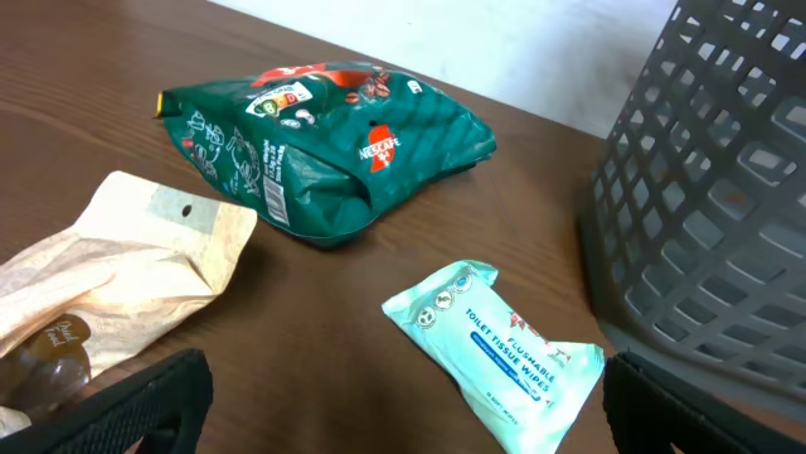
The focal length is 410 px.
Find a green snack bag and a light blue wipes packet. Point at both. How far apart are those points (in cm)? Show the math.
Green snack bag: at (320, 139), depth ≈ 27.8 cm
Light blue wipes packet: at (527, 377), depth ≈ 22.0 cm
Difference across the image ≈ 18.7 cm
Depth difference = 27.8 − 22.0 = 5.8 cm
Straight-line distance = √(difference across the image² + depth difference²) = √(18.7² + 5.8²) = 19.6 cm
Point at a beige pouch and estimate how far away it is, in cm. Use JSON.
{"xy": [110, 281], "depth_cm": 19.2}
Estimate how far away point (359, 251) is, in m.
0.313
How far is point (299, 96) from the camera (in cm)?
27.8
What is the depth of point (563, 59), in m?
0.546
